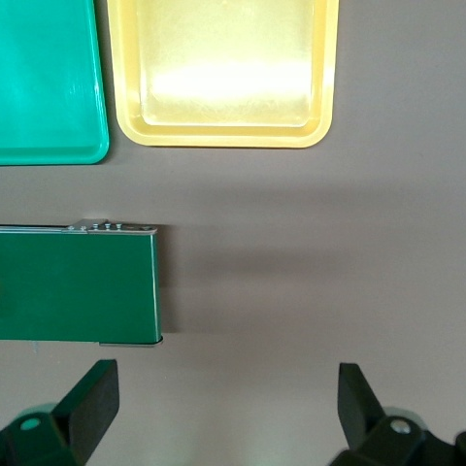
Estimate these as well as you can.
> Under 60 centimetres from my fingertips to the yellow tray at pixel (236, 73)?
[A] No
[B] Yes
B
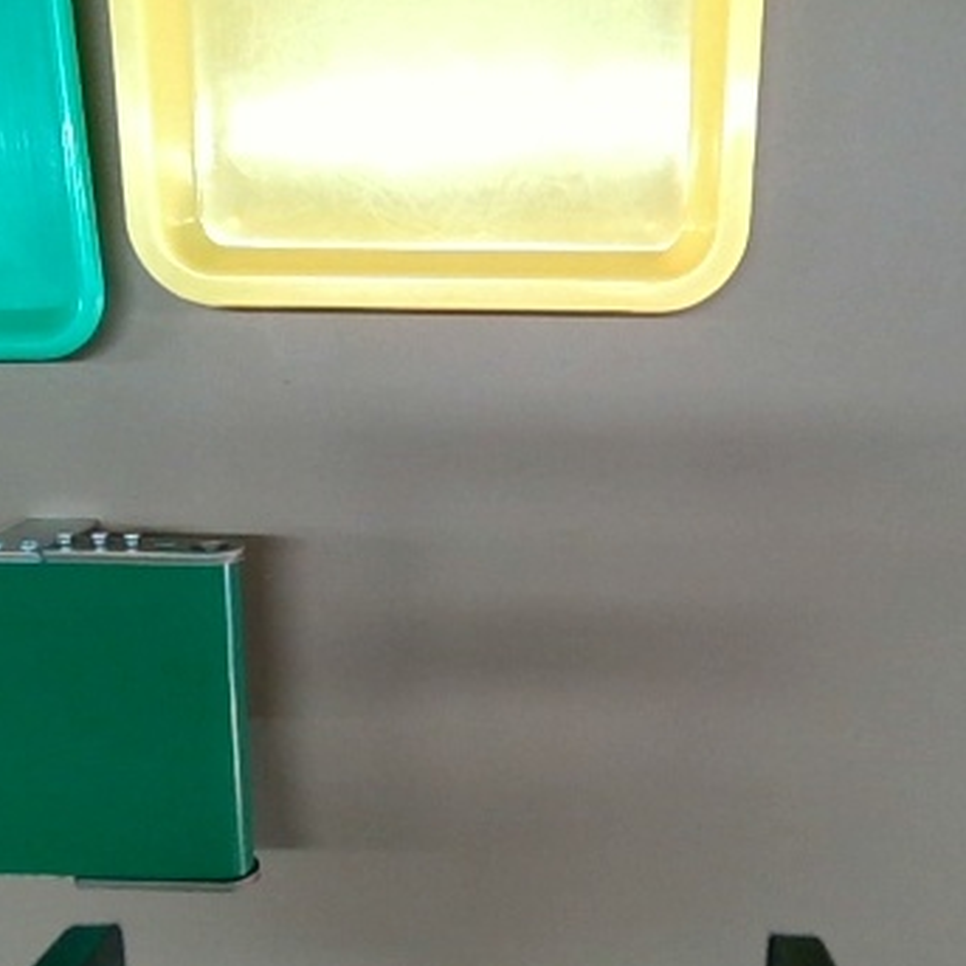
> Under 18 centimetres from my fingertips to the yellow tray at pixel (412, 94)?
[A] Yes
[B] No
B
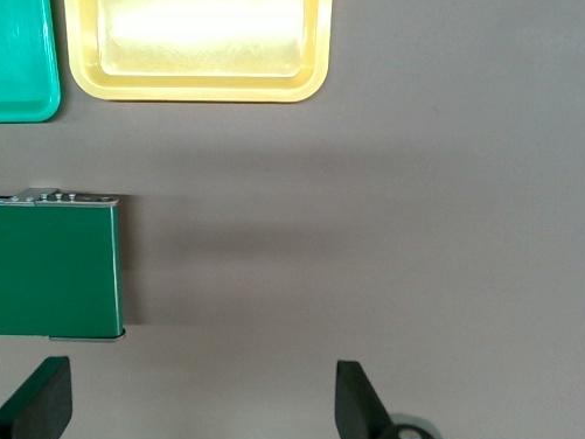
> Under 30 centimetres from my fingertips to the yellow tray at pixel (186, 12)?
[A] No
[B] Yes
A
